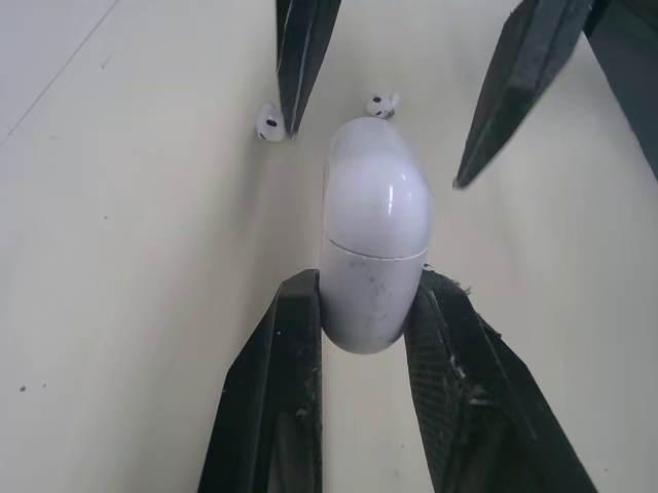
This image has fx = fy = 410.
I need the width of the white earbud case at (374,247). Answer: 0.8 inches
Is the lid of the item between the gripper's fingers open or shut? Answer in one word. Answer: Shut
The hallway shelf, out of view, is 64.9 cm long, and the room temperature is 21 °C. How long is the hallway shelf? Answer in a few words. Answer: 64.9 cm
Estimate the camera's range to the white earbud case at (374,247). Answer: 2.7 inches
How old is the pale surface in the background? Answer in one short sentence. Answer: I can't tell its age from the photo.
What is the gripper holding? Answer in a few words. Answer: A white earbud case
